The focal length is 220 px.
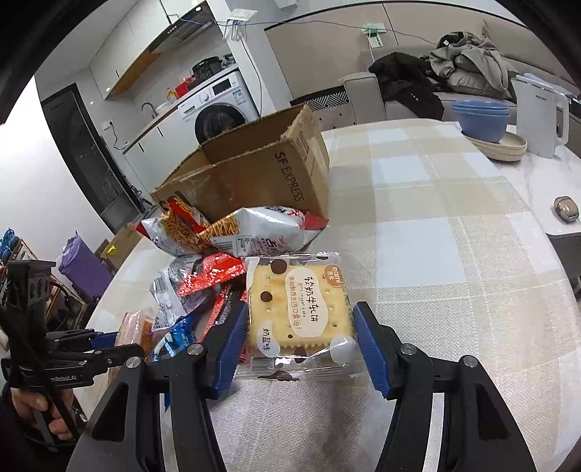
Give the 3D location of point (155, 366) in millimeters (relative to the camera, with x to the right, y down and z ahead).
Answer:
(-57, 45, 65)

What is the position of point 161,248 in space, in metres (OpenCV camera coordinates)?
(-0.170, -0.004, 0.234)

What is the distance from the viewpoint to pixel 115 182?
244.3cm

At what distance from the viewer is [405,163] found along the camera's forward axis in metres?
0.29

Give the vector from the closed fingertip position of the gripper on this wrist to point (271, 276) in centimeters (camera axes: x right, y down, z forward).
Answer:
(-2.0, -2.1, 0.8)

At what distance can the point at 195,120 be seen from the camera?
1.57 meters

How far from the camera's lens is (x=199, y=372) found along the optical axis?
65 millimetres

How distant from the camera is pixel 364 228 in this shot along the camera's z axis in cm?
22.7

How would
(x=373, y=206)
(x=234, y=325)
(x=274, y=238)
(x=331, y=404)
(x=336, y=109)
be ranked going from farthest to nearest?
1. (x=336, y=109)
2. (x=373, y=206)
3. (x=274, y=238)
4. (x=331, y=404)
5. (x=234, y=325)

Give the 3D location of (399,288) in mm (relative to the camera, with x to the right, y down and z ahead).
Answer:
(79, 29, 165)

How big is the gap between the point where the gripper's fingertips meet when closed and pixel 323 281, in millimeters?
23

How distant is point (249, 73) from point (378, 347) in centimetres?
192.6

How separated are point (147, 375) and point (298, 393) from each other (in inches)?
4.18

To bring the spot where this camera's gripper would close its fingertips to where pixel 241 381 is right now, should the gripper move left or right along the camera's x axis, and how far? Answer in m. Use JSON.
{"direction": "left", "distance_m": 0.049}

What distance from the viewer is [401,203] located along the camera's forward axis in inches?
9.22

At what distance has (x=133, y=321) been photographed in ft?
0.64

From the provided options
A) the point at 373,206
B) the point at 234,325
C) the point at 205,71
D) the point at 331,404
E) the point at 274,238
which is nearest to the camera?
the point at 234,325

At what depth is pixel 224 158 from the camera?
359mm

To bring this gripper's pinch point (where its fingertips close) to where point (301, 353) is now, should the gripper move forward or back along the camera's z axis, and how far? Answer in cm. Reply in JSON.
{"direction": "back", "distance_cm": 2.6}

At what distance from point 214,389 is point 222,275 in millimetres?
128

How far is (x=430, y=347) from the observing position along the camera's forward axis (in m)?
0.12

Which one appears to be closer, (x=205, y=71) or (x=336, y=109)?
(x=205, y=71)

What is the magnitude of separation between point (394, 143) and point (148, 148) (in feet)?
8.78

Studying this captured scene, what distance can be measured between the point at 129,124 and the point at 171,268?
3.30 m

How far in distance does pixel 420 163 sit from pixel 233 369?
1.120 ft

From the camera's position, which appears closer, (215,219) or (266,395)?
(266,395)
